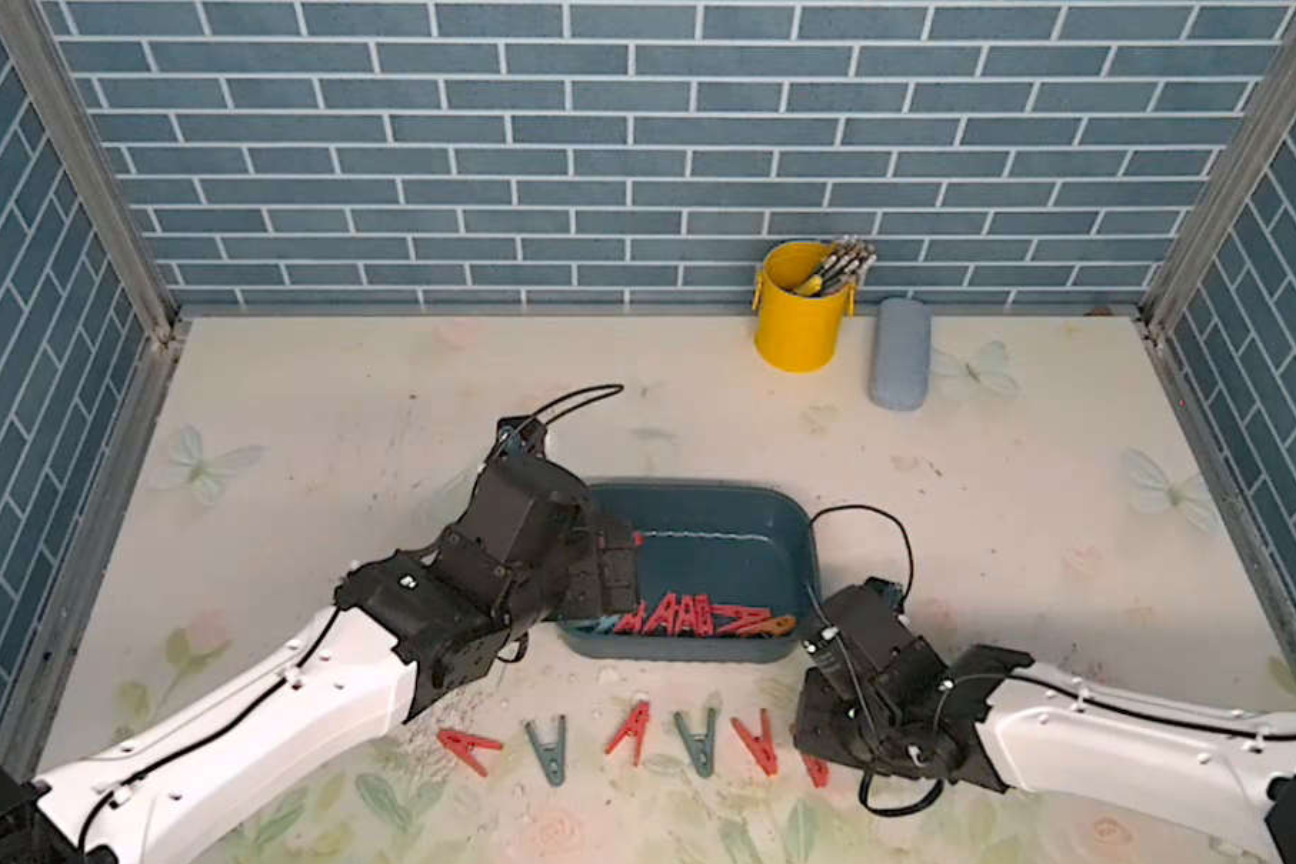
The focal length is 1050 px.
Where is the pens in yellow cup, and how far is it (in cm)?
(842, 266), 104.9 cm
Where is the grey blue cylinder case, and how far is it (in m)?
(900, 360), 1.164 m
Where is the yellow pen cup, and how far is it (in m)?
(799, 327), 1.148 m
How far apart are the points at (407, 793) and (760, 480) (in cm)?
45.8
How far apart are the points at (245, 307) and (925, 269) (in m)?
0.811
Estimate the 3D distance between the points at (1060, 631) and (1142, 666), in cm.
7.5
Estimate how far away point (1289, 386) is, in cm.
105.1
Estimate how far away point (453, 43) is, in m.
1.008
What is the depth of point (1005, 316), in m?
1.264
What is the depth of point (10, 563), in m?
0.972
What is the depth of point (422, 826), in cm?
85.7
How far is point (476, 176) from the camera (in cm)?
112.2
